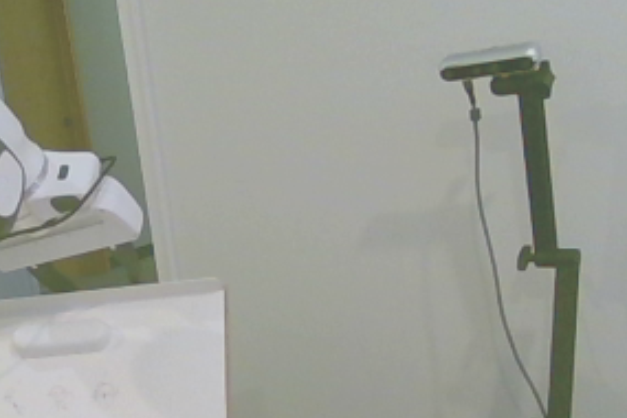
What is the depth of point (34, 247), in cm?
99.5
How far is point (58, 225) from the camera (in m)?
0.96
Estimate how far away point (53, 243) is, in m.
0.99
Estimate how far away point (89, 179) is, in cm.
91.0
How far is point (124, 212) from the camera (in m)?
0.94
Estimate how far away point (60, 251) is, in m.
1.00
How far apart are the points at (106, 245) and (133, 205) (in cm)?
6.0
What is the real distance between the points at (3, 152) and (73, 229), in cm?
16.0
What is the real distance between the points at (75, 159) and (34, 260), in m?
0.15
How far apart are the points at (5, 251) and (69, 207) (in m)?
0.13
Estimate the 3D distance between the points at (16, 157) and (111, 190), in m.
0.12
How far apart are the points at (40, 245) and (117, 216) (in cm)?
11.2
